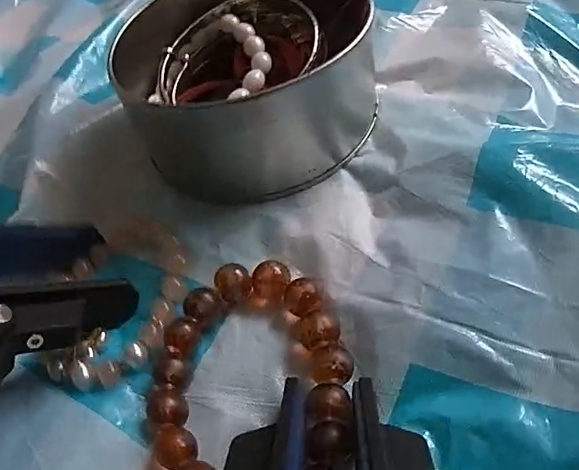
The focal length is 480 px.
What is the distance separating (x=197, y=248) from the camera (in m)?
0.160

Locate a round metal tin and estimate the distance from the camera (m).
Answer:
[264, 144], 0.152 m

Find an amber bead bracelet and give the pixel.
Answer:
[264, 286]

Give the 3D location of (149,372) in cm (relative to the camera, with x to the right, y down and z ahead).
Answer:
(-4.1, 3.9, 13.1)

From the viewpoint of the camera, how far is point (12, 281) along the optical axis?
0.473 ft

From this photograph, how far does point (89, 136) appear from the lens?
19.2cm

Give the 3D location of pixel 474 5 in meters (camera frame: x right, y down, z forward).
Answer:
(0.093, -0.122, 0.217)

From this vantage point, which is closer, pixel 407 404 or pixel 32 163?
pixel 407 404

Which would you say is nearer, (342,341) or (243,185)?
(342,341)

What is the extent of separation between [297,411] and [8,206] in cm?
15.7

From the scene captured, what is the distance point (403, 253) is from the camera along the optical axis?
142 mm

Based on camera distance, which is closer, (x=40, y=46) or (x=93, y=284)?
(x=93, y=284)

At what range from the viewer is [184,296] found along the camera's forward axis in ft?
0.481

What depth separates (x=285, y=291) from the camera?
0.461 feet

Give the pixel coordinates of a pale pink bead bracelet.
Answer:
(163, 309)

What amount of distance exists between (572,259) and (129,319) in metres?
0.137

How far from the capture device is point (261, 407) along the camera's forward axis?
0.122 metres

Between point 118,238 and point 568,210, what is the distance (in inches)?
6.09

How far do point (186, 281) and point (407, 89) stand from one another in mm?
117

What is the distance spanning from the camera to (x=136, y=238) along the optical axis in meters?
0.167
